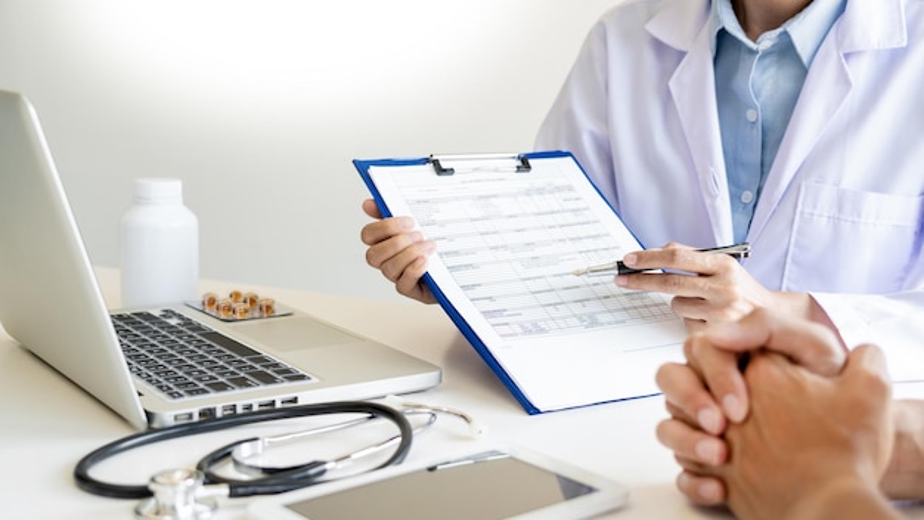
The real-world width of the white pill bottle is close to 0.08 metres.
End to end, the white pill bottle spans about 0.12 metres.
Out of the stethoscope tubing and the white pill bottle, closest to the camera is the stethoscope tubing.
